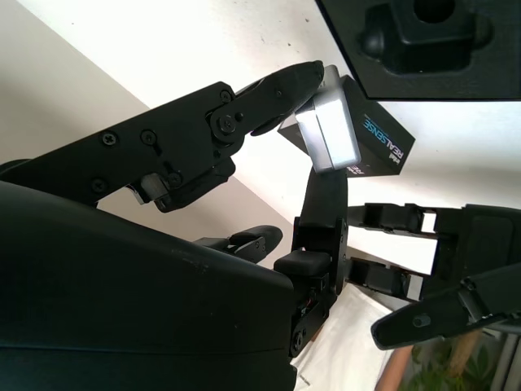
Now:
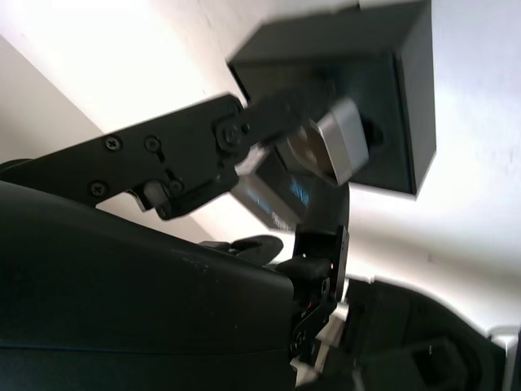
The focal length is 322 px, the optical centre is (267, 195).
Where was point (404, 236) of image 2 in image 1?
[491, 162]
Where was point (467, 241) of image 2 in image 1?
out of view
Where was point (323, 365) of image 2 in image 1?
[417, 294]
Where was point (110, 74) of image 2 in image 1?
[163, 41]
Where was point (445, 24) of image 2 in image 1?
out of view
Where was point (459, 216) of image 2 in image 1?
out of view
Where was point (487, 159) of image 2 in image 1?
out of view
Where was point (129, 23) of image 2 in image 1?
out of view
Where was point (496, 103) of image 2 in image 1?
out of view
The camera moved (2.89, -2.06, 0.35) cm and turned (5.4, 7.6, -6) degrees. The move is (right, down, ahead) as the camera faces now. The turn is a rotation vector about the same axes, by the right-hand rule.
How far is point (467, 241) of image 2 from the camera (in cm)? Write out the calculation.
Same point in image 1: out of view, so can't triangulate
Depth by eye ≈ 24.3 cm
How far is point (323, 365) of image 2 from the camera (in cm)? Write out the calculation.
Same point in image 1: (417, 294)
Lens distortion: small
Without the rotation = (417, 294) rotated by (-5.4, -7.6, 6) degrees = (360, 335)
Parallax in x = 360 - 323 = 37 px
Pixels from centre = 360 - 267 = 93 px
Depth = (focal length × move right - pixels from centre × move ahead) / parallax = (322 × 2.89 - 93 × 0.35) / 37 = (930.58 - 32.55) / 37 = 898.03 / 37 = 24.3 cm
